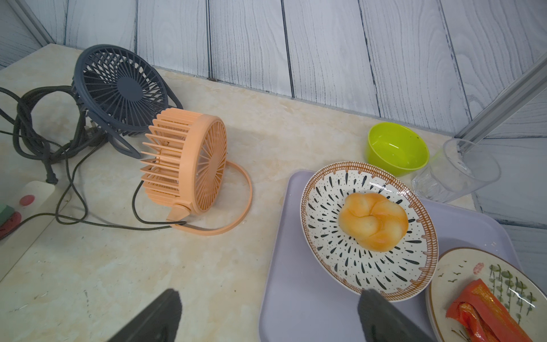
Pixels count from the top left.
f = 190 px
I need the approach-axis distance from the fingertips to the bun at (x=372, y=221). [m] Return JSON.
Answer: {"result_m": 0.161}
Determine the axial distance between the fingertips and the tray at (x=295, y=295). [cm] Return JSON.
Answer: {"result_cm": 10.6}
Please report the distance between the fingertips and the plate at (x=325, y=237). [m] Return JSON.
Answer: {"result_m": 0.217}
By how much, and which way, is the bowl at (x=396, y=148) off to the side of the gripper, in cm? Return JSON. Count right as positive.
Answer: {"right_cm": 25.7}
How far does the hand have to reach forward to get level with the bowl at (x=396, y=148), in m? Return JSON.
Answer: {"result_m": 0.323}
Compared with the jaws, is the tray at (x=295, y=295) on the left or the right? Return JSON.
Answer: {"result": "right"}
